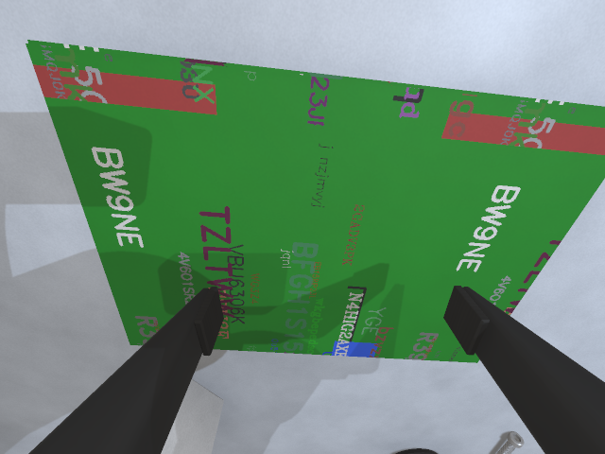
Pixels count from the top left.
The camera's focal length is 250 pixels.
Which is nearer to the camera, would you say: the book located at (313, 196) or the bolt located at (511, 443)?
The book
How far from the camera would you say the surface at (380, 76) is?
8.4 cm
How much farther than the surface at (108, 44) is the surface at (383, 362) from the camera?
7.8 cm
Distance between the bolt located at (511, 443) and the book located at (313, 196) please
26.1 cm
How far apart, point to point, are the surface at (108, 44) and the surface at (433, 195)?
11.9 cm
